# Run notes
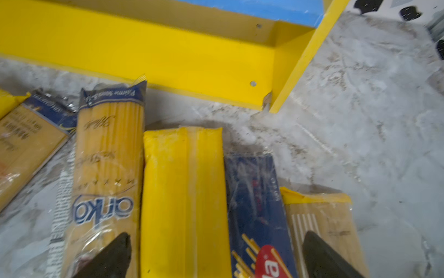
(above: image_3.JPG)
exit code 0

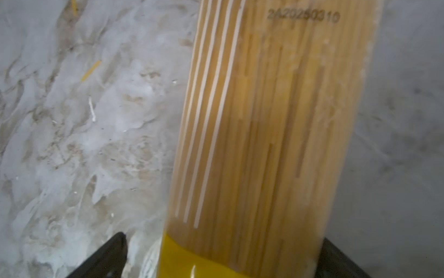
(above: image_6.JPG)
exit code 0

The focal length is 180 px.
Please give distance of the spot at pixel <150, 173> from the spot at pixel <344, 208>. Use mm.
approximately 116 millimeters
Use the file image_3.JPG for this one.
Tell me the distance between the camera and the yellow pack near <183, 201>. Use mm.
approximately 168 millimeters
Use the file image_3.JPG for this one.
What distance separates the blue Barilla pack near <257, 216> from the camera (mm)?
approximately 183 millimeters
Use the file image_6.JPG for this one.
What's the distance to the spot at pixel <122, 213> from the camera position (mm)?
approximately 133 millimeters
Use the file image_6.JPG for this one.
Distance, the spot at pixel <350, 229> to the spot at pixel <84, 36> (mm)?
approximately 213 millimeters
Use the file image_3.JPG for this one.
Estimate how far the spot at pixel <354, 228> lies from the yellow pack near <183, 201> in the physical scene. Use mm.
approximately 187 millimeters
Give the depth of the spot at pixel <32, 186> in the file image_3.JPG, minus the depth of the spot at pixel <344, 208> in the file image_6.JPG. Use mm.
117 millimeters
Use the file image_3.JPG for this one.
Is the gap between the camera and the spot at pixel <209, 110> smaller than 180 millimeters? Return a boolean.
false
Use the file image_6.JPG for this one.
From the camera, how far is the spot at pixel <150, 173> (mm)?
approximately 126 millimeters
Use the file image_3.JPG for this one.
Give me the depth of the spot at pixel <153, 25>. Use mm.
approximately 313 millimeters
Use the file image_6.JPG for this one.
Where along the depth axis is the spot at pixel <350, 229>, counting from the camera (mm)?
approximately 93 millimeters
